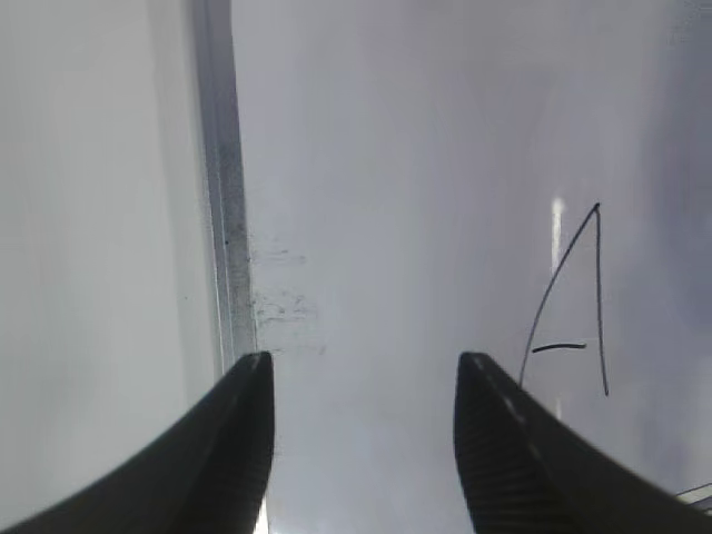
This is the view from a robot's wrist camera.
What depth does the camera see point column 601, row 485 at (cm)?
7 centimeters

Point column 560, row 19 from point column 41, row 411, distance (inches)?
13 inches

